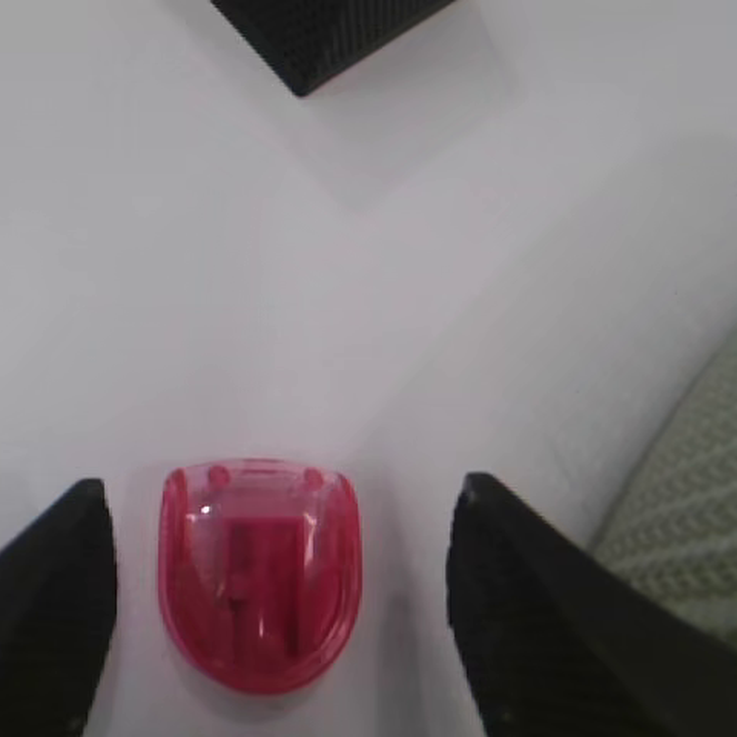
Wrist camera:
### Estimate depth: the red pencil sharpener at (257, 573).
5.3in

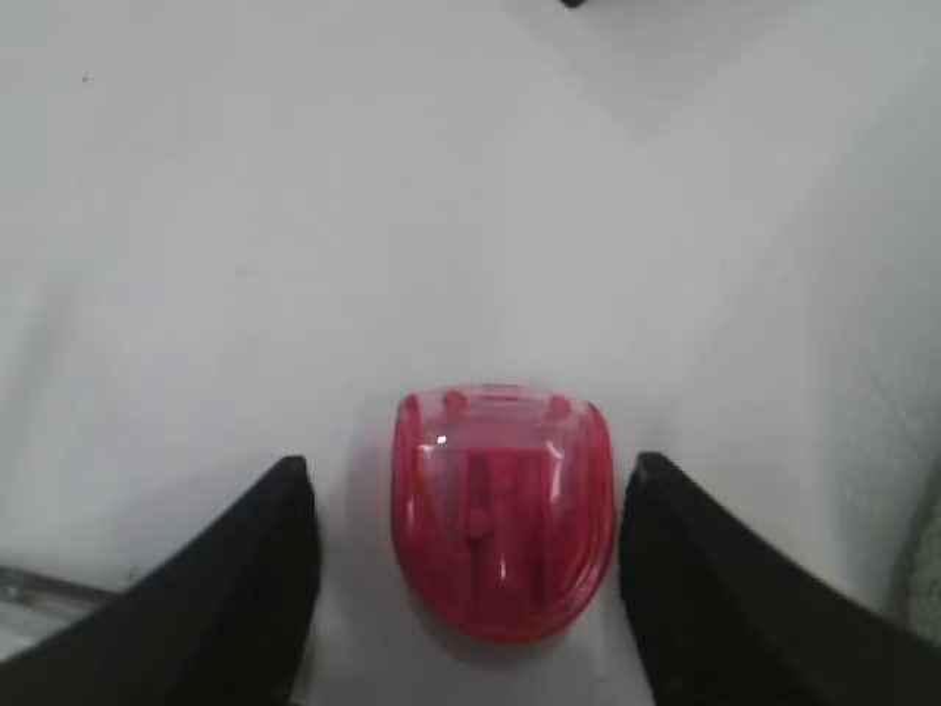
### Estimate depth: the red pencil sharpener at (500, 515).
4.6in

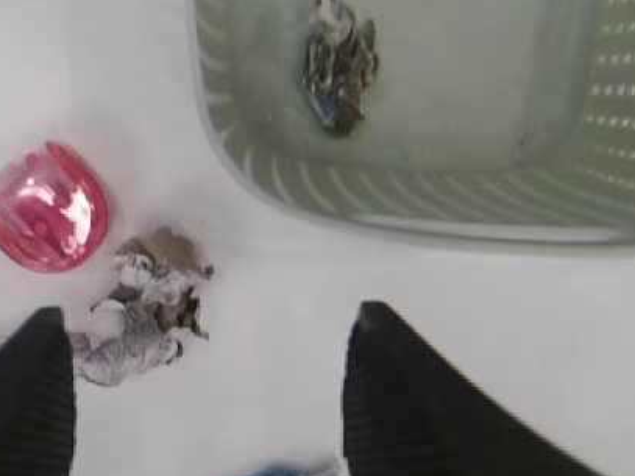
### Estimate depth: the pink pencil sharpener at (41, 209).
9.8in

